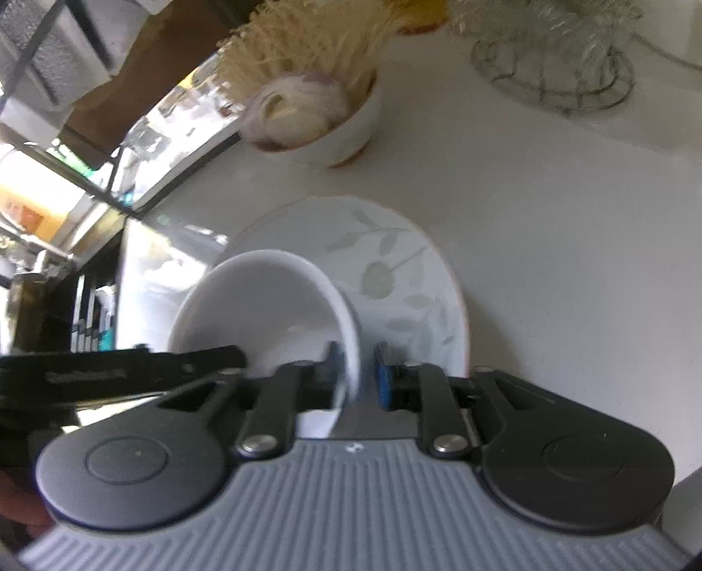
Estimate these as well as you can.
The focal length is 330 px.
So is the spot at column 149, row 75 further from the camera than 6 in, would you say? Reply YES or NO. YES
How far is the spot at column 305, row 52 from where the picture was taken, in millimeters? Close to 206 mm.
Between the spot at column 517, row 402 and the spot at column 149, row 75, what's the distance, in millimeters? Best guess: 451 mm.
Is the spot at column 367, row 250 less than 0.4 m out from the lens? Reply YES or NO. YES
